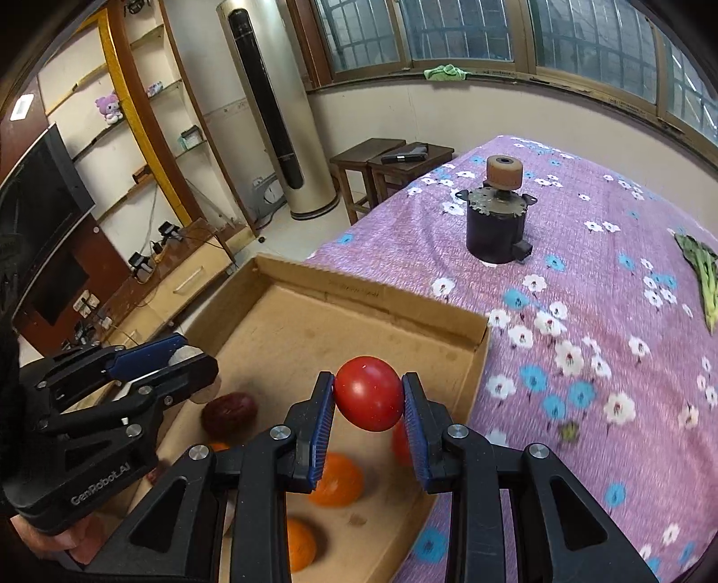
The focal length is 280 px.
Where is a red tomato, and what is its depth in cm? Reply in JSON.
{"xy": [369, 395], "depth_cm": 10.3}
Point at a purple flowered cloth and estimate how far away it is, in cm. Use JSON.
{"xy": [584, 359], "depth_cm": 14.7}
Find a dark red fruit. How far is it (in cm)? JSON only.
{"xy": [229, 413], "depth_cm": 15.5}
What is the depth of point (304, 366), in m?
0.197
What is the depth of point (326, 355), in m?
0.200
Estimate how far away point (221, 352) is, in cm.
21.6
